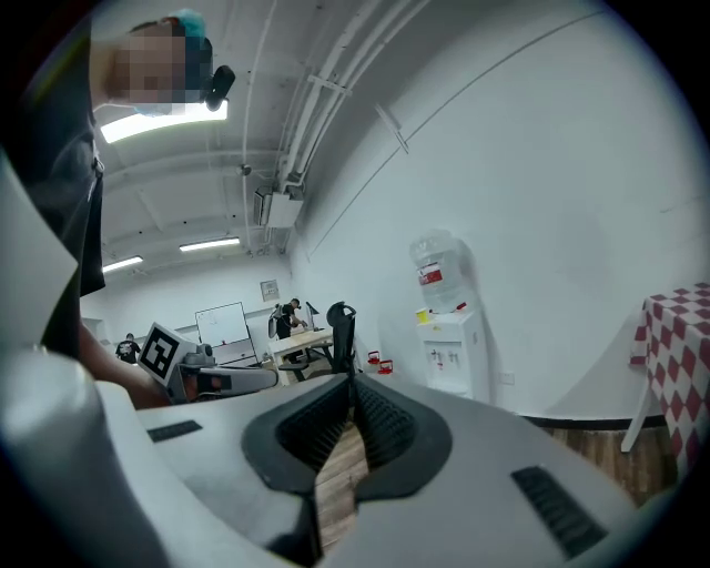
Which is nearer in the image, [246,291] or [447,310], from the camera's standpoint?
[447,310]

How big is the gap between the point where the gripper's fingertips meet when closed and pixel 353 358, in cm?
127.9

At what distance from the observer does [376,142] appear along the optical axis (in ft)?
4.11

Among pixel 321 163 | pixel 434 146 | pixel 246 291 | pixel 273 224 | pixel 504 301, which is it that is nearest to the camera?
pixel 504 301

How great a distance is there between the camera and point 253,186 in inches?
88.56

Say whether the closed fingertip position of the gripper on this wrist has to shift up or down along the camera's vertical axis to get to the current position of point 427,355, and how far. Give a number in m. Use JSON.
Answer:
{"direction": "down", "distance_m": 0.354}

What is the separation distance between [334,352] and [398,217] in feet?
3.74

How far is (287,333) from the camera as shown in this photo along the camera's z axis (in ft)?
9.91

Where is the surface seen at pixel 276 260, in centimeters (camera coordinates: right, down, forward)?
(-221.7, -80.1, 438.0)

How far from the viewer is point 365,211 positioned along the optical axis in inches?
62.75

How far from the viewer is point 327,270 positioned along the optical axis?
2.55 meters

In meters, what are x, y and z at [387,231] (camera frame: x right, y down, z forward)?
(0.275, -0.505, 1.411)

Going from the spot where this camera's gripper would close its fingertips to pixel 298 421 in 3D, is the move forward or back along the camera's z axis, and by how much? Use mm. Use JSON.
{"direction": "back", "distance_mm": 43}

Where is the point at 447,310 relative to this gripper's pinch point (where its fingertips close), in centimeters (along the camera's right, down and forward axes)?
(52.4, 6.7, 77.1)

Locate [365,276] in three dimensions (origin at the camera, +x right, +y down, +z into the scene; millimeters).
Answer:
(99, -129, 1790)

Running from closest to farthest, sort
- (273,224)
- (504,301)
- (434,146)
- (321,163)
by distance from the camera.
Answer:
(504,301)
(434,146)
(321,163)
(273,224)

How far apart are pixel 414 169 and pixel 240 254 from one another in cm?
446.5

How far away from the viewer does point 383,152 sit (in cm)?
123.1

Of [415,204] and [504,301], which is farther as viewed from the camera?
[415,204]

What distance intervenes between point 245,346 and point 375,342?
3.28 meters

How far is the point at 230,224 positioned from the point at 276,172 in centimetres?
184.3

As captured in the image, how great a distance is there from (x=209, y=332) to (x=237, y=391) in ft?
14.21

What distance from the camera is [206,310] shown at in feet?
10.10

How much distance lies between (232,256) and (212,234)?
973 mm

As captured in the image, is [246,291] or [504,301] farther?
[246,291]

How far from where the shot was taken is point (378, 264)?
1582mm

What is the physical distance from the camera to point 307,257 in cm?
321.4
